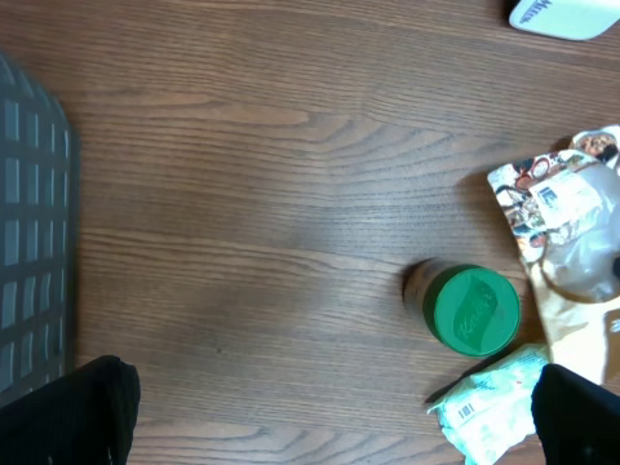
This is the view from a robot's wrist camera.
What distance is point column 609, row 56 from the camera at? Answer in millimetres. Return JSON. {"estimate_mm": 381}
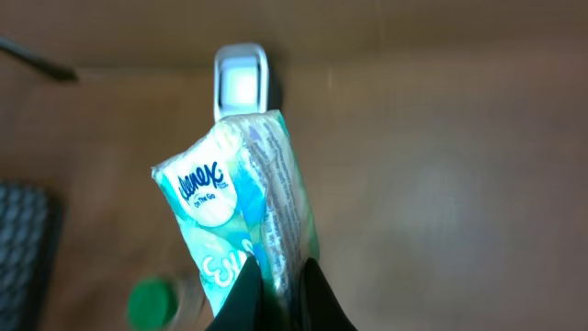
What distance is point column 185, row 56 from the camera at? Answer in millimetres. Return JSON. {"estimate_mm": 555}
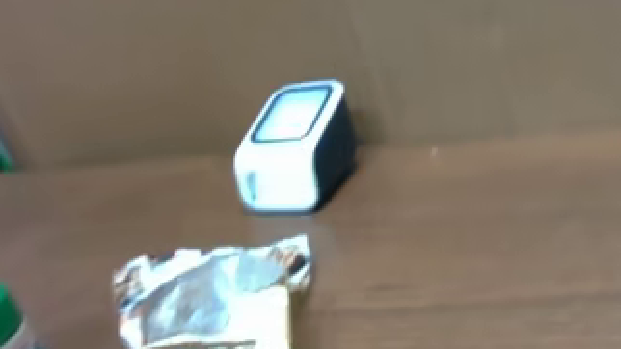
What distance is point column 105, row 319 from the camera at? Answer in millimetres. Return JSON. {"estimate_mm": 536}
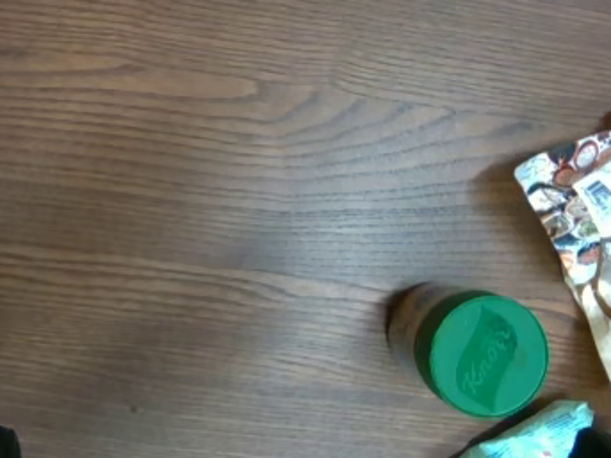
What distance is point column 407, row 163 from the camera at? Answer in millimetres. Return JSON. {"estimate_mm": 386}
